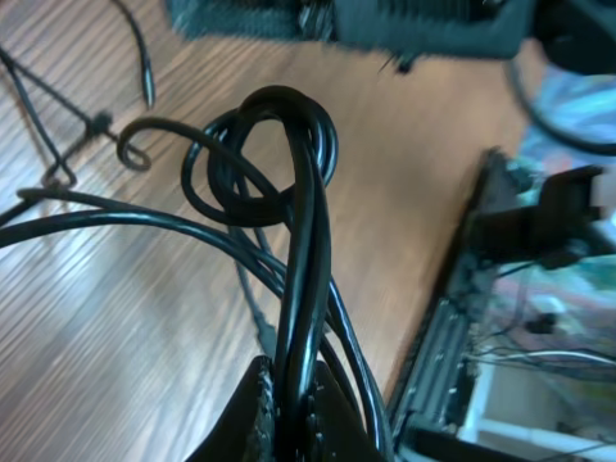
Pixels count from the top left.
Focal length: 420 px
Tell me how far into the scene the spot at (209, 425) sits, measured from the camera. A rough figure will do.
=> The depth is 13 inches.
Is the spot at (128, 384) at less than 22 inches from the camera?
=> yes
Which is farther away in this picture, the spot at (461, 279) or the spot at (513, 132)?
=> The more distant is the spot at (513, 132).
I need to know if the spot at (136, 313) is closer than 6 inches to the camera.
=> no
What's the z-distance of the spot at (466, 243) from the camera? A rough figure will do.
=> The spot at (466, 243) sits about 20 inches away.
